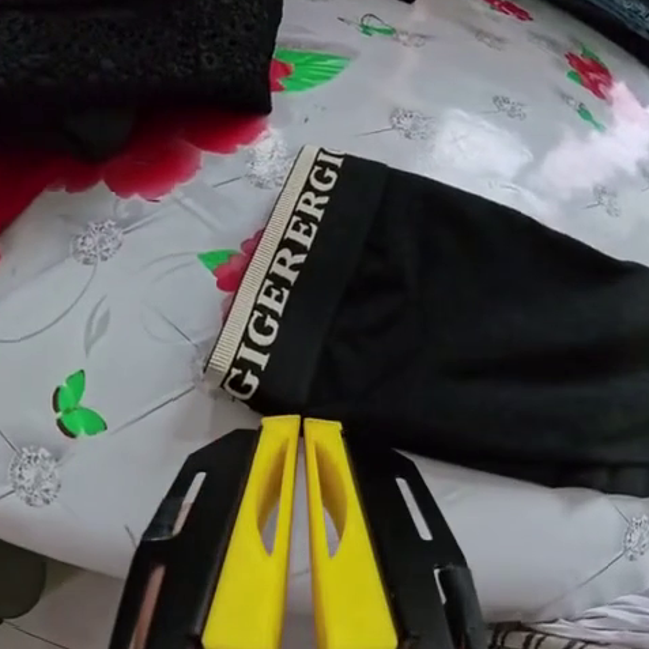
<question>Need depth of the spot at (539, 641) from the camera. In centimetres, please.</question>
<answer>17.7 cm</answer>
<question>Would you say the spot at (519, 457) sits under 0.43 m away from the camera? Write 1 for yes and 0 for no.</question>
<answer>1</answer>
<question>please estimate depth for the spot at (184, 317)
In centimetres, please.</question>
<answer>22.0 cm</answer>
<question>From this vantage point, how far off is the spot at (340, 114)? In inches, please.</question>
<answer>11.7 in</answer>
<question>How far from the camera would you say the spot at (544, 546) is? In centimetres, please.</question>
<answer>19.5 cm</answer>
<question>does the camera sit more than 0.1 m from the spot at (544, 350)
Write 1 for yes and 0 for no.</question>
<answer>1</answer>
